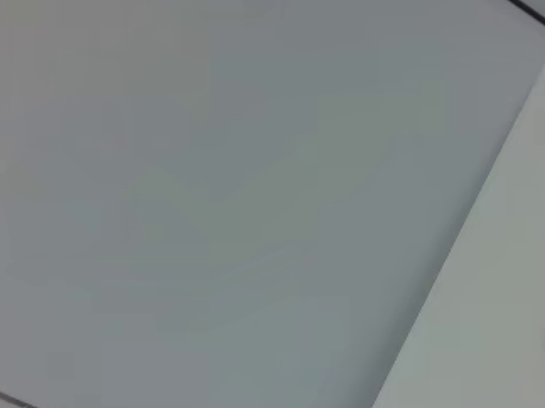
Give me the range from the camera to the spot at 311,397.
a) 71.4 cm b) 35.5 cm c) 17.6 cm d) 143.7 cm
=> a)
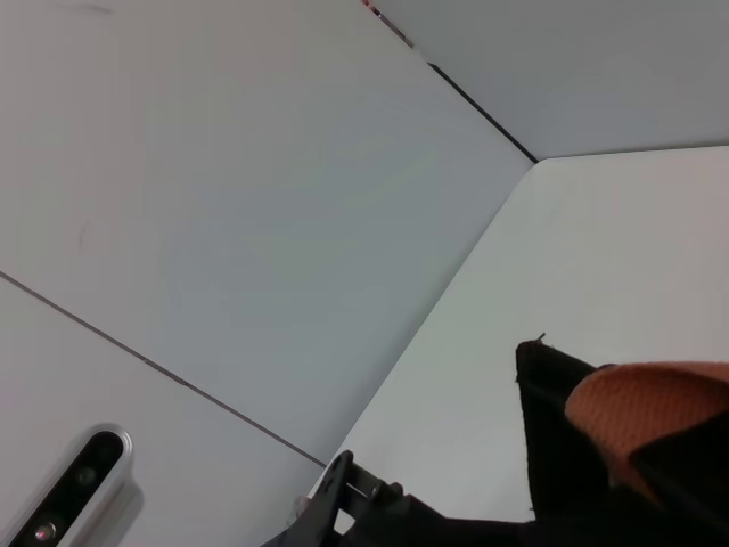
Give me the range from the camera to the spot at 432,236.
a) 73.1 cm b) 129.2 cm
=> a)
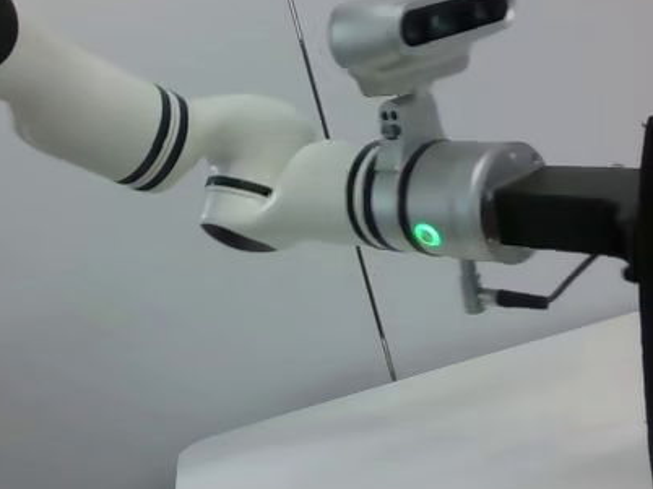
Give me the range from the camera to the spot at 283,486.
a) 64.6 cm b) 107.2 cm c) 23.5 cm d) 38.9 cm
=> a)
